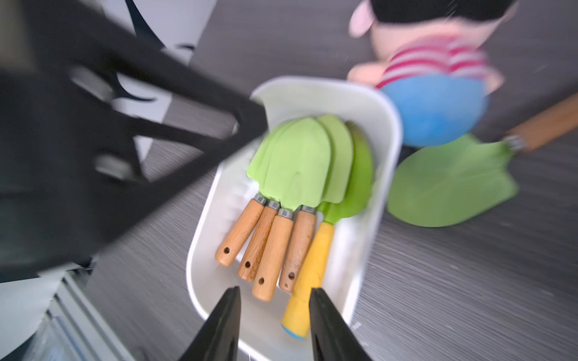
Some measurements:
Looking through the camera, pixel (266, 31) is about 33 cm away.
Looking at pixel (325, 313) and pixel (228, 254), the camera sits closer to pixel (325, 313).
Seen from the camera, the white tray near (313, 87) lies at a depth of 21 cm.
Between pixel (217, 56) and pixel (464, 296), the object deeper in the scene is pixel (217, 56).
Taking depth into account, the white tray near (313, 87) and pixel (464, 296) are 23 cm apart.
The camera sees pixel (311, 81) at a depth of 21 cm.
